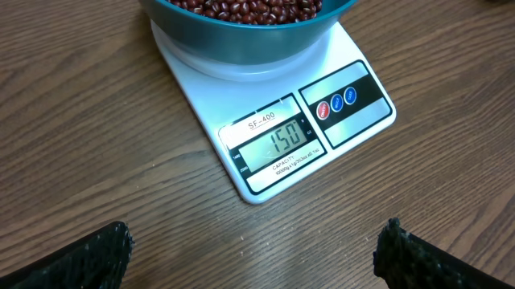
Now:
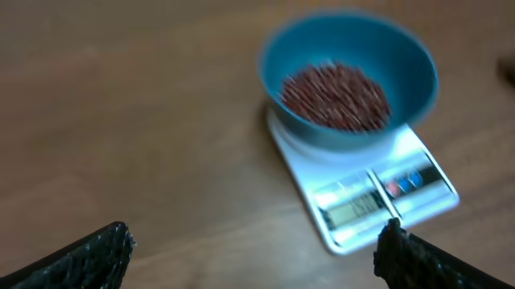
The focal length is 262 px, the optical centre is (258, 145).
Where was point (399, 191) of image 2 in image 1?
[331, 114]
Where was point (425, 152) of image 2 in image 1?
[361, 58]
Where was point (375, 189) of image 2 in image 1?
[302, 116]
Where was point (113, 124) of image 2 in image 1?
out of view
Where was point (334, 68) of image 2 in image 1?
out of view
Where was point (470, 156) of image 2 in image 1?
[410, 64]
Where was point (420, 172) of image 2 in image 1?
[355, 86]
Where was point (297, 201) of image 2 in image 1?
[201, 140]
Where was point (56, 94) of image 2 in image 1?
out of view
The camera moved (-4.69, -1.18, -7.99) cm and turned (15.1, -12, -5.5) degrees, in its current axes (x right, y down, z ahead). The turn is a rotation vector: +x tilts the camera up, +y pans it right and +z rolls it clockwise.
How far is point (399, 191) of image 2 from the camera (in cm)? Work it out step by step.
In image 1: (331, 114)
Lens distortion: small
Corrected for the turn = (331, 114) rotated by (-15.1, 12, 5.5) degrees = (395, 195)
Parallax in x = 395 - 399 = -4 px, too small to triangulate
Depth ≈ 27.7 cm
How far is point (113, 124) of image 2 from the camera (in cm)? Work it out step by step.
In image 1: out of view, so can't triangulate
Depth ≈ 35.8 cm
